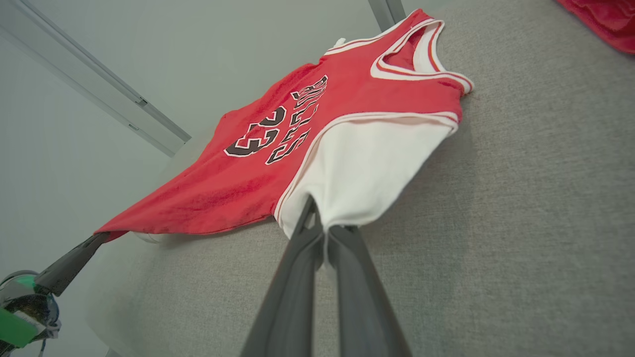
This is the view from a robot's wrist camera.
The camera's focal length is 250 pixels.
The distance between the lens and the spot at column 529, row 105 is 0.150m.
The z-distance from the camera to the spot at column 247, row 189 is 0.262m.
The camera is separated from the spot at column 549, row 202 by 0.118m.
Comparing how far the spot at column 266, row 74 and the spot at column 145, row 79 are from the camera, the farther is the spot at column 145, row 79.
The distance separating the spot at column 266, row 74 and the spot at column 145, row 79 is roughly 0.500m.
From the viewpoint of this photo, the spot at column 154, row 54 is 0.809m away.
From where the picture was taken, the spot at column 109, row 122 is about 0.890m away.
